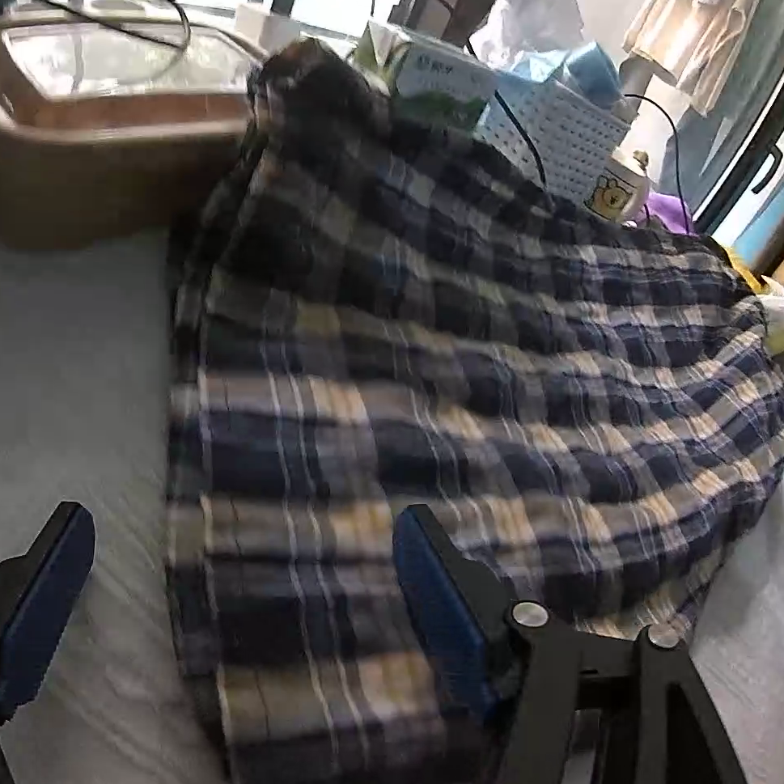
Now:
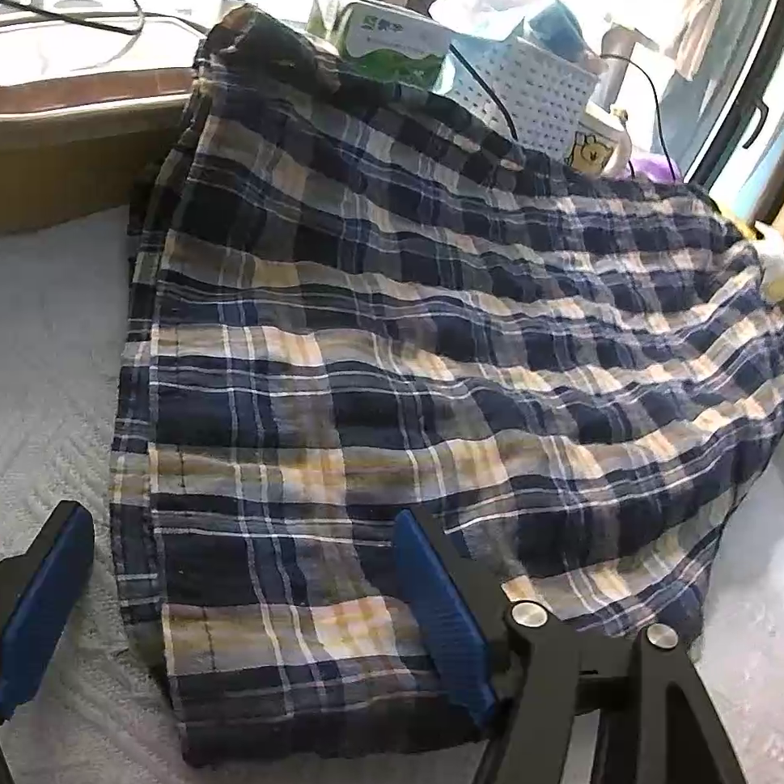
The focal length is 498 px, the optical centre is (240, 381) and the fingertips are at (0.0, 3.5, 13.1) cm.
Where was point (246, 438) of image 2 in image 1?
[297, 493]
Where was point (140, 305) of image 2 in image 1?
[182, 343]
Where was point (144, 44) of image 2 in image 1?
[189, 59]
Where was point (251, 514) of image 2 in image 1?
[303, 572]
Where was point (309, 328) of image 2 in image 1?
[351, 380]
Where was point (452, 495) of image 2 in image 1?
[487, 545]
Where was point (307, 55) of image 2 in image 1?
[362, 95]
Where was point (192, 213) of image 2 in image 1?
[241, 253]
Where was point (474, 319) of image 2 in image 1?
[502, 377]
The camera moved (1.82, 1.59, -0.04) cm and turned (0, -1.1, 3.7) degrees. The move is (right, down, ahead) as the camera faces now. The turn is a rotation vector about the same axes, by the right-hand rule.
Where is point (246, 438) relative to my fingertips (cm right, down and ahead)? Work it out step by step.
Same point in image 1: (297, 493)
Lens distortion: small
Without the rotation = (297, 493) rotated by (0, 1.1, -3.7) degrees = (314, 489)
Parallax in x = 314 - 246 = 68 px
Pixels from centre = 314 - 240 = 74 px
Depth = (focal length * move right - pixels from centre * move ahead) / parallax = (498 * 1.82 - 74 * (-0.04)) / 68 = (906.36 - (-2.96)) / 68 = 909.32 / 68 = 13.4 cm
Right of the camera = (x - centre x) * depth / focal length = (246 - 240) * 13.4 / 498 = 0.2 cm
Down from the camera = (y - centre y) * depth / focal length = (438 - 381) * 13.4 / 498 = 1.5 cm
Offset = (right, down, depth) - fingertips = (0.2, 1.5, 13.4) - (0.0, 3.5, 13.1) = (0.2, -2.0, 0.3) cm
Between the fingers? maybe
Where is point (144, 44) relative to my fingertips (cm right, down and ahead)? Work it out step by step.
Same point in image 1: (189, 59)
Lens distortion: too large to triangulate
Depth by eye: about 20.6 cm
Right of the camera: about -4.9 cm
Down from the camera: about -16.9 cm
Offset = (right, down, depth) - fingertips = (-4.9, -16.9, 20.6) - (0.0, 3.5, 13.1) = (-4.9, -20.4, 7.5) cm
Between the fingers? no
